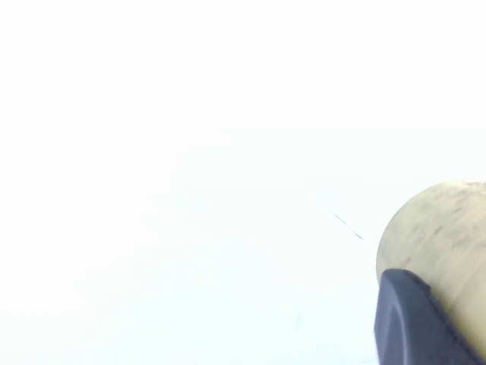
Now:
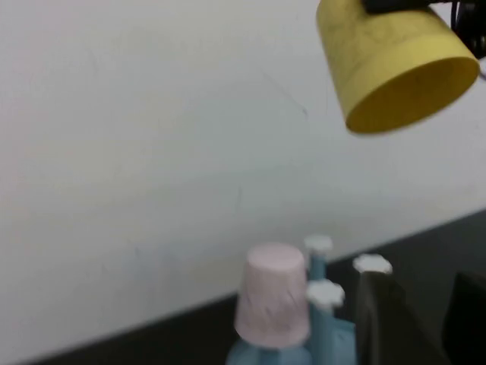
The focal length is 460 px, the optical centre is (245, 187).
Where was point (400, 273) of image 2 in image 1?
out of view
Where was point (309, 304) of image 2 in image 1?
out of view
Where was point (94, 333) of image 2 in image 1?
out of view
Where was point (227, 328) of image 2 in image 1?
out of view
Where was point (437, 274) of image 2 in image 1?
out of view
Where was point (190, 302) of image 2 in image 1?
out of view
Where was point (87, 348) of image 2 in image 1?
out of view
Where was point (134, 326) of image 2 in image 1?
out of view
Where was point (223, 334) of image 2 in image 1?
out of view
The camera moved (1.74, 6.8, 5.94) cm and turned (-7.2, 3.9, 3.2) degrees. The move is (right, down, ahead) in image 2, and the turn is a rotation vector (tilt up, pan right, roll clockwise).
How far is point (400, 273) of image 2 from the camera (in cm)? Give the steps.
Match in image 1: out of view, so can't triangulate
Depth by eye ≈ 75.6 cm
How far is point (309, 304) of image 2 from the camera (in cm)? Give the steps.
Match in image 1: out of view, so can't triangulate
Depth by eye ≈ 45.0 cm
